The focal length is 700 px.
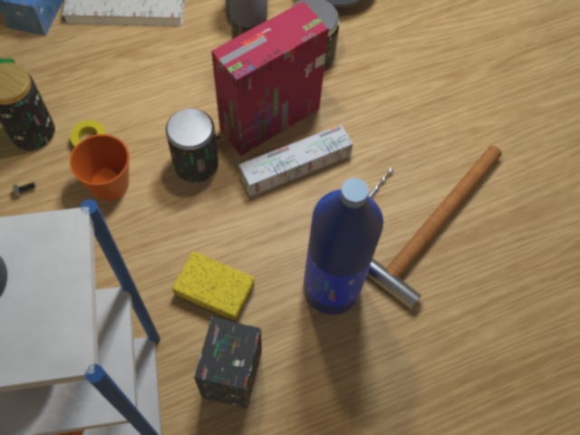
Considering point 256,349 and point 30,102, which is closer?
point 256,349

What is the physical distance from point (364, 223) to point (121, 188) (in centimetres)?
45.3

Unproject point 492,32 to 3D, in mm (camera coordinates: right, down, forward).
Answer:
(375, -343, 1296)

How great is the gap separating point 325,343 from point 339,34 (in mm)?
580

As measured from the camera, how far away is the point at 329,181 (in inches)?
45.12

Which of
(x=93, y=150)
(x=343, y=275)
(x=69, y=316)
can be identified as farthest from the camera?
(x=93, y=150)

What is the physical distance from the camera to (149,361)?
3.246ft

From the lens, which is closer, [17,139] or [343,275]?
[343,275]

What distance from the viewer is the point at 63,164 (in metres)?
1.145

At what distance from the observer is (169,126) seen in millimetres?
1053

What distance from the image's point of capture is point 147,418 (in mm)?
955

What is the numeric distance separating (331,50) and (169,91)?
0.289m

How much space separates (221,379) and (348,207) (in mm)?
275

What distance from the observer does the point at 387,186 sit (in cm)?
114.6

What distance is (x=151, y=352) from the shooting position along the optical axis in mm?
995

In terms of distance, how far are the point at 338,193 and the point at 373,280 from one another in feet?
0.922

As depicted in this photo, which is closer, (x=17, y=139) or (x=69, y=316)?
(x=69, y=316)

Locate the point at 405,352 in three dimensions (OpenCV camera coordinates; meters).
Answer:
(0.169, 0.197, 1.024)

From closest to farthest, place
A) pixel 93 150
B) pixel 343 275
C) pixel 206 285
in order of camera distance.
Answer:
pixel 343 275 → pixel 206 285 → pixel 93 150

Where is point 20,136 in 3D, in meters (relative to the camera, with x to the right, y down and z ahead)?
(-0.427, -0.128, 1.110)

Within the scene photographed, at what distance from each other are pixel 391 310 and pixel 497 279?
176 mm

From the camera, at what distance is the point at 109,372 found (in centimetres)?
77.7

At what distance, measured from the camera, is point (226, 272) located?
1039mm
